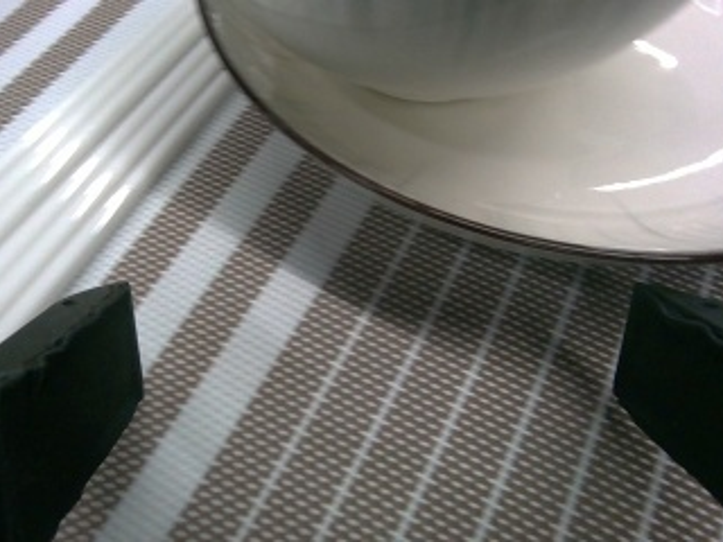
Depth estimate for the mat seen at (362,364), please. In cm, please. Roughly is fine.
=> Approximately 10cm.
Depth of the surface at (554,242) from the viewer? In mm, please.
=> Approximately 80mm.
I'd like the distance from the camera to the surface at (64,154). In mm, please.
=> Approximately 121mm.
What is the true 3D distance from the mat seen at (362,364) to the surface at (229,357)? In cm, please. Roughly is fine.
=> Approximately 3cm.
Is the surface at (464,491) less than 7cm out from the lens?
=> No.
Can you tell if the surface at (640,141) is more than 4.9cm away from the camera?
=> Yes.
